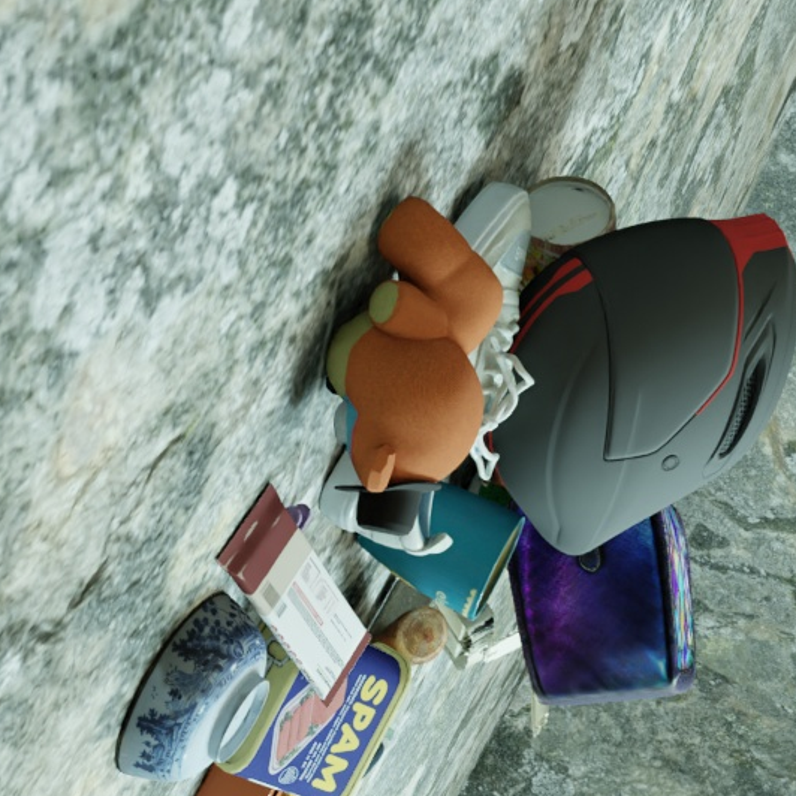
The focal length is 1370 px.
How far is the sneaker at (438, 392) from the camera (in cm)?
87.1
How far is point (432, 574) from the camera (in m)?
0.978
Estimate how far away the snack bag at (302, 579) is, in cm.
79.9
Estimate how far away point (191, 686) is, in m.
0.743
